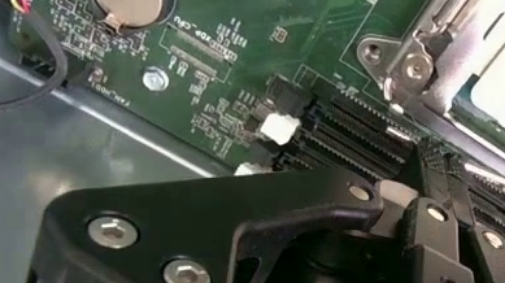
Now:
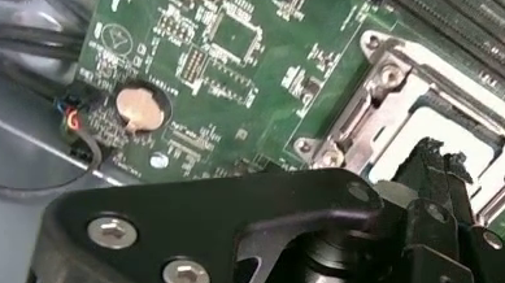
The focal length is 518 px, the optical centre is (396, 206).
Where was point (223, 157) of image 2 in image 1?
[251, 73]
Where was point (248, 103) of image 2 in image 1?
out of view
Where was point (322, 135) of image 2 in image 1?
[403, 31]
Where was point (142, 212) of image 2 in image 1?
on the gripper
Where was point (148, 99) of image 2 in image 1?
out of view
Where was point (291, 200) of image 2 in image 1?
on the gripper
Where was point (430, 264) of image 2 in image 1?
on the gripper
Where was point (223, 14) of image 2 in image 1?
out of view
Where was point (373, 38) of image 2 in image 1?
out of view
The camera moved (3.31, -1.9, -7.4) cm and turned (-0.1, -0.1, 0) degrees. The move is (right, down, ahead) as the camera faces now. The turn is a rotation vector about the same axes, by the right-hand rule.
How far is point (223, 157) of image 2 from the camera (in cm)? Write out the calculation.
Match in image 1: (251, 73)
Lens distortion: small
With the camera's turn undone = (251, 73) rotated by (0.1, 0.1, 0) degrees = (252, 72)
Parallax in y = 72 - 157 = -85 px
Pixels from centre = 72 - 206 = -134 px
Depth = (focal length * move down - pixels from centre * move ahead) / parallax = (518 * (-1.9) - (-134) * (-7.4)) / (-85) = (-984.2 - 991.6) / (-85) = -1975.8 / (-85) = 23.2 cm
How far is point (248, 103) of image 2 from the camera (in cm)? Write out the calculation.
Match in image 1: out of view, so can't triangulate
Depth: about 21.5 cm
